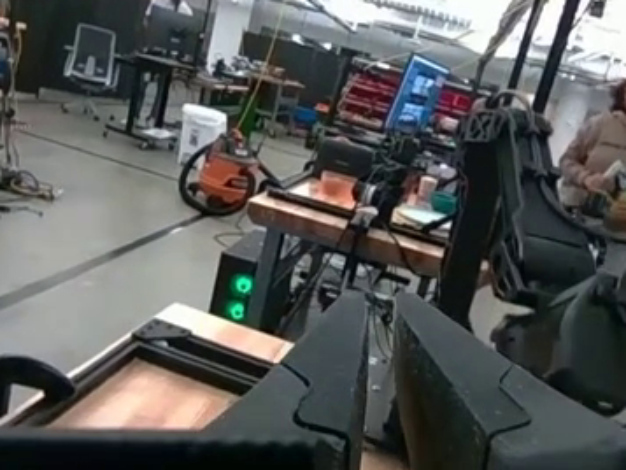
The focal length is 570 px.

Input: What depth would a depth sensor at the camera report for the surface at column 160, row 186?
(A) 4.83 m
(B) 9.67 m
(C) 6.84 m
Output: A
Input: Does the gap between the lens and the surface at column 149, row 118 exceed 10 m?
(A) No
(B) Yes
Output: A
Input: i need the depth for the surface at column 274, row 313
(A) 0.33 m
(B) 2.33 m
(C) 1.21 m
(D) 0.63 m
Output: B
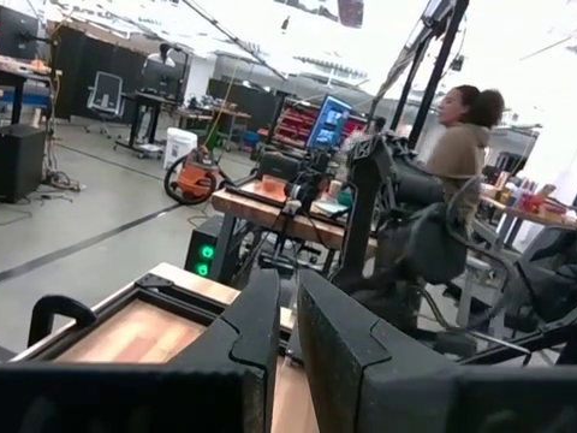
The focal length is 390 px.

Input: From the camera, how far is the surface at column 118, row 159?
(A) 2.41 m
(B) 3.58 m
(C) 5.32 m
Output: C
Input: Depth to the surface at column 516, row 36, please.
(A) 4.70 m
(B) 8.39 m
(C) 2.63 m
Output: A
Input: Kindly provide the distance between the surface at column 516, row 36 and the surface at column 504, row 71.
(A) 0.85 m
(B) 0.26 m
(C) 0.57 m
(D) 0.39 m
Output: D
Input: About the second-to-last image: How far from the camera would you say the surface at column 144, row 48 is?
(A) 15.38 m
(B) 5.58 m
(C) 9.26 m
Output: B
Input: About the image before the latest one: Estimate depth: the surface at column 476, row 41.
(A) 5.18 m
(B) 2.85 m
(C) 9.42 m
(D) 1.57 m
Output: A
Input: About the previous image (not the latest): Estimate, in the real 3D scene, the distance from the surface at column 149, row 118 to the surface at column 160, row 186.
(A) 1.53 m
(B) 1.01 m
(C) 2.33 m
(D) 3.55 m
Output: A
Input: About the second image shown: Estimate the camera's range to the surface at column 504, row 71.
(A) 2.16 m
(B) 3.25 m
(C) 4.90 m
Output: C
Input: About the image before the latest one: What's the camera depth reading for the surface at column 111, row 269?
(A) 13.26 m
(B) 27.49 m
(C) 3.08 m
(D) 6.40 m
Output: C
